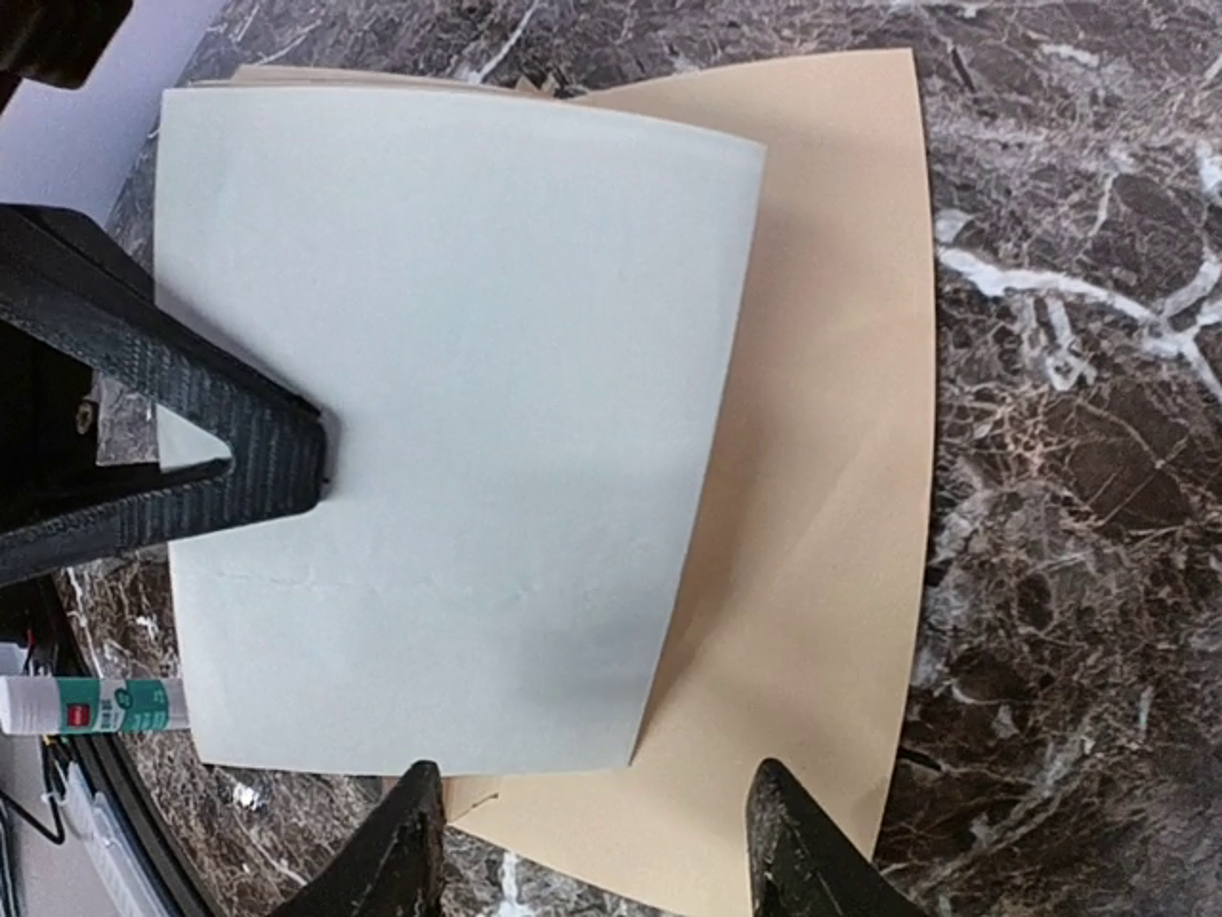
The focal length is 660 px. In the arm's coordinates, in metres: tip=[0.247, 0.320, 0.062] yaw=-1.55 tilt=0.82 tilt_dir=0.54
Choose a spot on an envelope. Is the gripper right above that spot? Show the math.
Envelope: at (787, 660)
Going straight down, the gripper lands at: (699, 741)
Offset right in the picture ≈ 0.020 m
Offset up in the picture ≈ 0.019 m
Picture right, in the arm's axes = (cos(yaw), sin(yaw)) = (cos(-1.55), sin(-1.55)) = (0.021, -1.000)
Picture up, in the arm's axes = (-sin(yaw), cos(yaw)) = (1.000, 0.021)
Move = offset right · picture right + offset up · picture up = 0.020 · (0.021, -1.000) + 0.019 · (1.000, 0.021) = (0.019, -0.020) m
New position = tip + move = (0.247, 0.320) + (0.019, -0.020) = (0.266, 0.300) m
Length of the move = √(0.019² + (-0.020)²) = 0.028 m
Lined up (within 0.02 m)? 0.028 ≥ 0.02, so no
